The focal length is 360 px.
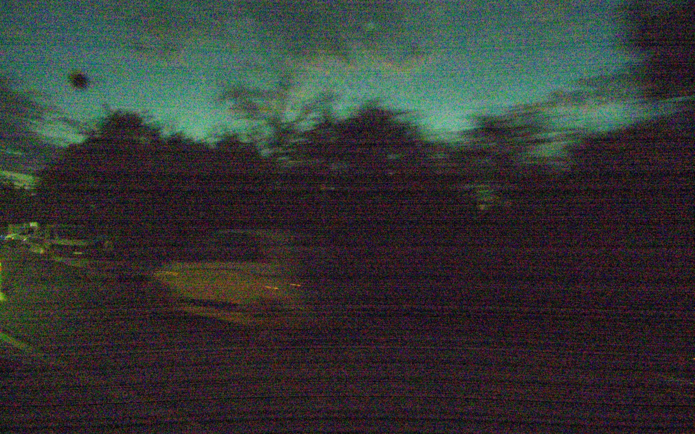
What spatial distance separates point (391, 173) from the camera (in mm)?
9109

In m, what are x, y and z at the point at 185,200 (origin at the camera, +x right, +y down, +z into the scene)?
(-5.96, -0.80, 13.01)

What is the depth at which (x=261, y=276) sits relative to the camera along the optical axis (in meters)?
4.70

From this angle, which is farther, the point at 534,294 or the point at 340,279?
the point at 534,294

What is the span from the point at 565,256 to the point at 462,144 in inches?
188

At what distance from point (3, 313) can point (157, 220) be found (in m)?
10.2

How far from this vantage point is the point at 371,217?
31.0 feet

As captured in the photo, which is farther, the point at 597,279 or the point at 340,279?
the point at 597,279

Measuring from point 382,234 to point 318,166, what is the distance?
2.47 meters

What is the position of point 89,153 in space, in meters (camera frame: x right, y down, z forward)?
(-10.78, -2.83, 14.84)

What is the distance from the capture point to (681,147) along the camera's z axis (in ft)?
16.8

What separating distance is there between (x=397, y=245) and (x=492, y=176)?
2.70 meters

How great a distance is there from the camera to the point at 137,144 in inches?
631

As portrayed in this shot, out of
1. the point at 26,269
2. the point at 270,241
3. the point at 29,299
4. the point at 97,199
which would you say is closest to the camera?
the point at 270,241

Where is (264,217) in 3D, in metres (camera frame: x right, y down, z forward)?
(-3.21, -0.22, 13.63)

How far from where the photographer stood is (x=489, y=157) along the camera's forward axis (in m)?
8.66

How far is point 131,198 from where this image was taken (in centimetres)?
1504

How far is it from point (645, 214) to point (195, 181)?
10.4 m

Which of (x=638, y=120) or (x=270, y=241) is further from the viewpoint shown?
(x=638, y=120)

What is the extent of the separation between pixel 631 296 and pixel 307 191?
6.81 meters

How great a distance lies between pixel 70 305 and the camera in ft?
23.3

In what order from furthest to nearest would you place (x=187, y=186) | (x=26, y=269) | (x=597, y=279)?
(x=26, y=269) → (x=187, y=186) → (x=597, y=279)

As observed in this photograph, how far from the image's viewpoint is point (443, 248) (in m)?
8.20
